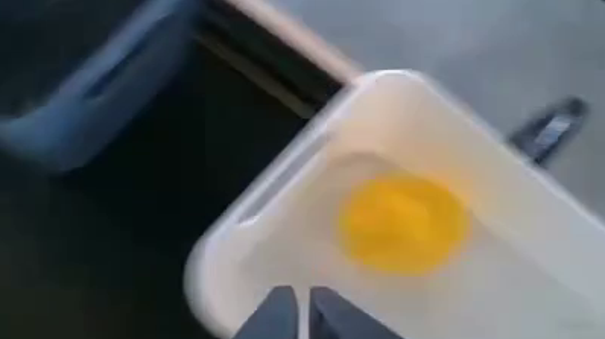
Judging from the image, how far is the white basket at (589, 330) from the yellow lemon at (405, 222)? (Unit: centimeters)
Answer:
9.5
How wide is the yellow lemon at (405, 222), so I know how far to open the claw? (Unit: centimeters)
Answer:
6.3
Please report the distance between the lens and the white basket at (589, 330). (Unit: centimeters)
Answer:
22.1
